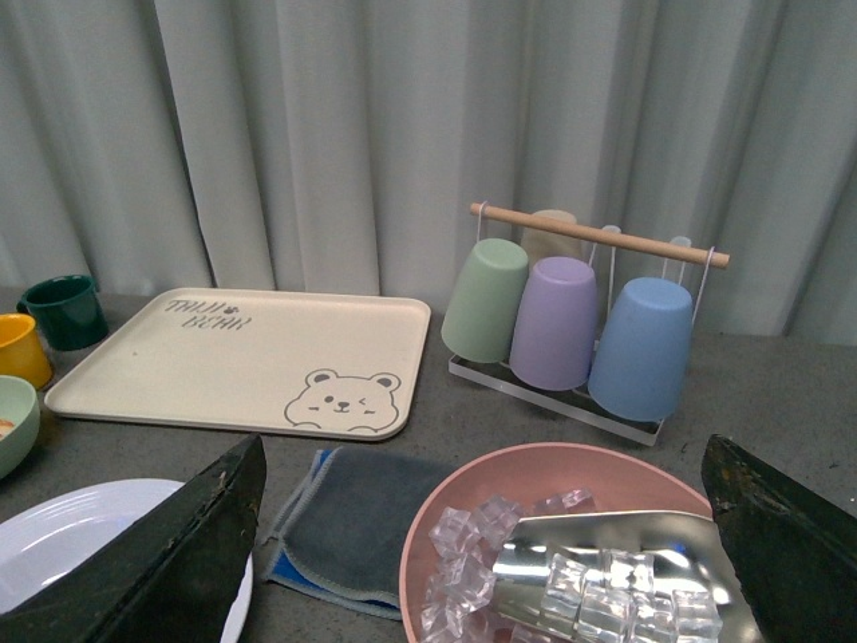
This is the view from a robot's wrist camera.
- What horizontal-and-vertical displacement aligns the gripper with the plate at x=48, y=539, in inches? Leave out the unit. Count right and down as positive.
= -11.5, 10.4
- What forward advance puts the fingertips level with the plate at x=48, y=539, in inches? Leave out the unit.
= 7.3
